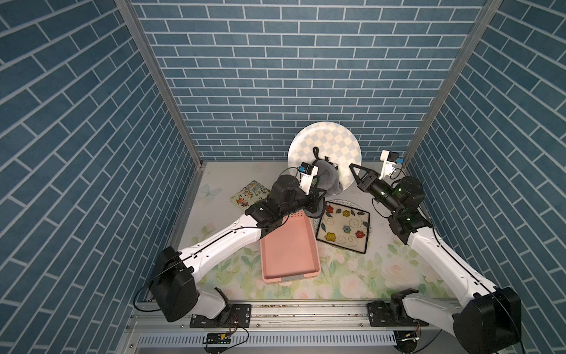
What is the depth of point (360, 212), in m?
0.999
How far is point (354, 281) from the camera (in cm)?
83.2
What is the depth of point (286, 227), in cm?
96.3
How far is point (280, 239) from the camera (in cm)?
92.8
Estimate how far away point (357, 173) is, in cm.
70.4
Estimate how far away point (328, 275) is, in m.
0.843
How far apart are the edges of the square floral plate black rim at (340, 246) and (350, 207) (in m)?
0.190
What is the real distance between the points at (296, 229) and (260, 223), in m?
0.459
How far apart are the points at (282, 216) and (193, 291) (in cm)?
25.8
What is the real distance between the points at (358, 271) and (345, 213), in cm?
25.4
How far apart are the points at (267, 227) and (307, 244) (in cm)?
42.0
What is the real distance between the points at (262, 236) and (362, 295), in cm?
49.6
